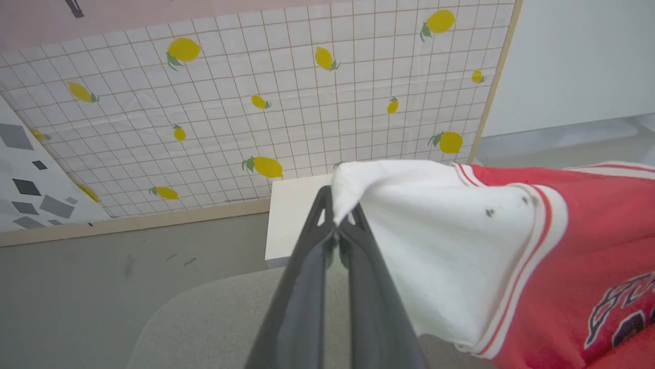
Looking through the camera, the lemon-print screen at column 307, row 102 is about 67.1 centimeters away.
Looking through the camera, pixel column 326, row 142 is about 75.9 centimeters away.
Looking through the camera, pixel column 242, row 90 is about 63.2 centimeters away.
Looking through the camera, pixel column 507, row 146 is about 109.4 centimeters away.
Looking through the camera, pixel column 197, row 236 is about 87.1 centimeters away.
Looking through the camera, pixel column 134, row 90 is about 59.6 centimeters away.
